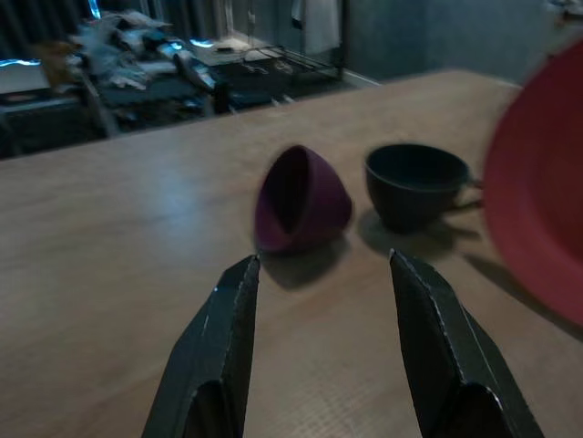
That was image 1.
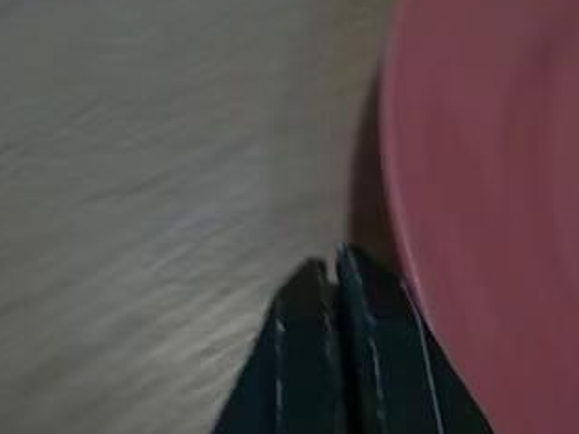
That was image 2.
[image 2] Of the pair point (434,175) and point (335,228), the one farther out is point (335,228).
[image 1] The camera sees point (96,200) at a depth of 15.4 in.
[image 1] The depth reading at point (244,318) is 3.2 in.
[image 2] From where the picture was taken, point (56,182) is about 4.6 in away.
